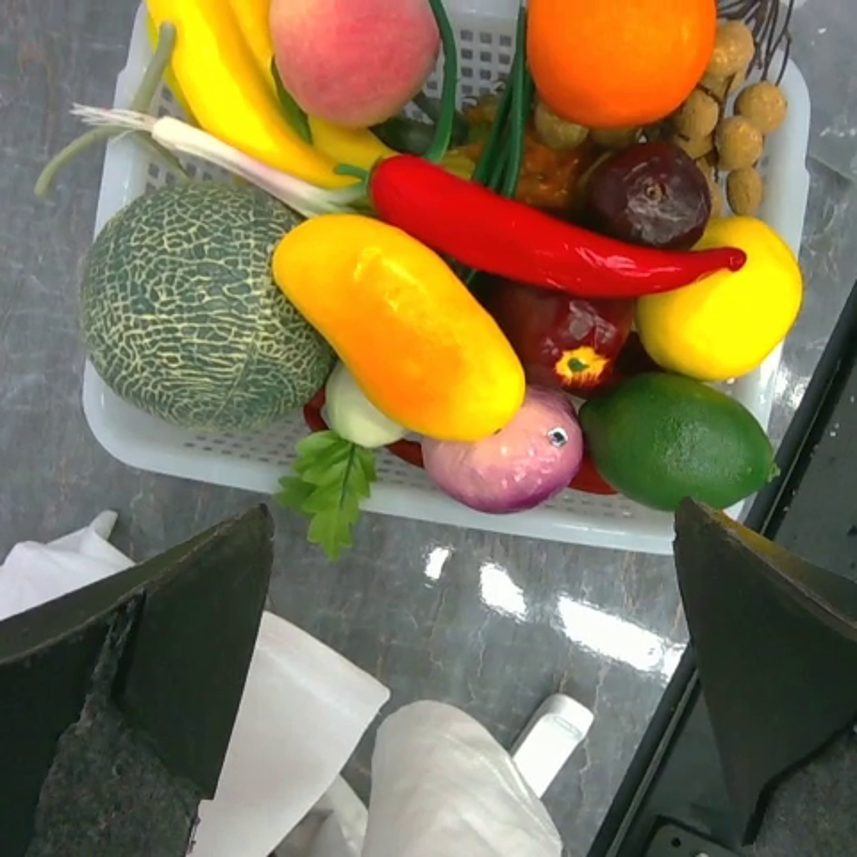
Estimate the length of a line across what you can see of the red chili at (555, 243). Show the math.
True span: about 13.9 cm
Endpoints: (370, 190), (691, 282)
Span in the image = sqrt((691 - 370)^2 + (282 - 190)^2) = 334 px
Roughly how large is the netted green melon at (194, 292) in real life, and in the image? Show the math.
True span: about 11.1 cm
Endpoints: (167, 186), (230, 430)
Span in the image = sqrt((230 - 167)^2 + (430 - 186)^2) = 252 px
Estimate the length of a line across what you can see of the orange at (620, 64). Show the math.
True span: about 6.9 cm
Endpoints: (531, 64), (706, 64)
Span in the image = 706 - 531 = 175 px
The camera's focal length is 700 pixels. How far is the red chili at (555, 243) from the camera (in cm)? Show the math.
Distance = focal length * true span / span in the image = 700 * 13.9 / 334 = 29.1 cm
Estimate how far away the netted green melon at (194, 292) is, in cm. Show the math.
Distance = focal length * true span / span in the image = 700 * 11.1 / 252 = 30.8 cm
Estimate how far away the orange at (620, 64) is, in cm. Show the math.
Distance = focal length * true span / span in the image = 700 * 6.9 / 175 = 27.6 cm
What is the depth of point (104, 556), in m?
0.453
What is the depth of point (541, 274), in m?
0.281
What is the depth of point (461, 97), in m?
0.385
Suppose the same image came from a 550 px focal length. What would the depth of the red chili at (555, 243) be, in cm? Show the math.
Distance = focal length * true span / span in the image = 550 * 13.9 / 334 = 22.9 cm
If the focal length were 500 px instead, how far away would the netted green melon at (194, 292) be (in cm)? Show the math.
Distance = focal length * true span / span in the image = 500 * 11.1 / 252 = 22.0 cm
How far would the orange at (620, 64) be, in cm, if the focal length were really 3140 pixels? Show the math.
Distance = focal length * true span / span in the image = 3140 * 6.9 / 175 = 123.8 cm
